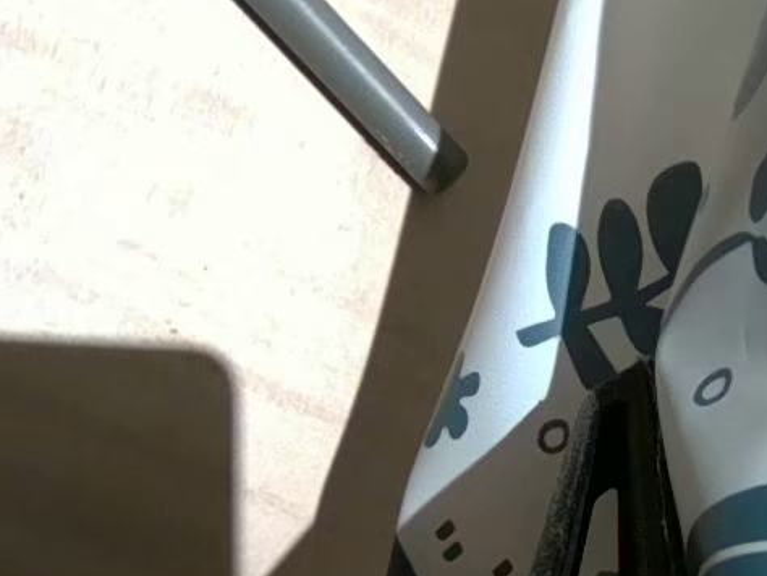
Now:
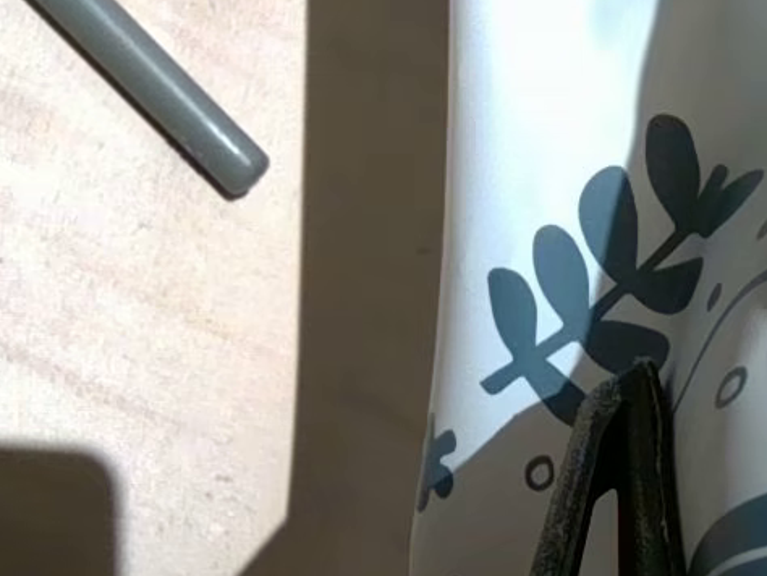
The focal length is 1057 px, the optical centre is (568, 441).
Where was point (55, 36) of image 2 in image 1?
[258, 32]
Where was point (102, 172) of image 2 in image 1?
[303, 173]
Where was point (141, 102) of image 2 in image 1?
[343, 100]
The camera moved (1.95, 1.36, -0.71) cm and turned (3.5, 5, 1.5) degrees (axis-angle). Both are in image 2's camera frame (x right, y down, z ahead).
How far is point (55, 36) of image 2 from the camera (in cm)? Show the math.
In image 1: (258, 32)
Lens distortion: small
With the camera's turn undone = (258, 32) rotated by (-3.5, -5, -1.5) degrees = (153, 103)
Disparity in x = 153 - 55 = 98 px
Pixels from centre = 153 - 568 = -415 px
Depth = (focal length × move right - pixels from centre × move ahead) / disparity = (1057 × 1.95 - (-415) × (-0.71)) / 98 = (2061.15 - 294.65) / 98 = 1766.5 / 98 = 18.0 cm
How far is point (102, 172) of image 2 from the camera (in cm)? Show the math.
In image 1: (303, 173)
Lens distortion: small
With the camera's turn undone = (303, 173) rotated by (-3.5, -5, -1.5) degrees = (201, 243)
Disparity in x = 201 - 102 = 99 px
Pixels from centre = 201 - 568 = -367 px
Depth = (focal length × move right - pixels from centre × move ahead) / disparity = (1057 × 1.95 - (-367) × (-0.71)) / 99 = (2061.15 - 260.57) / 99 = 1800.58 / 99 = 18.2 cm
